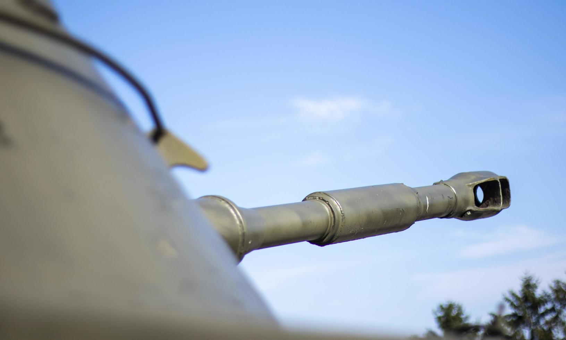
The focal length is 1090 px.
- Test: the cannon barrel at (356,212) width greater than 0.5 feet? Return a boolean.
= True
- distance camera the cannon barrel at (356,212)
[feet]
= 16.3
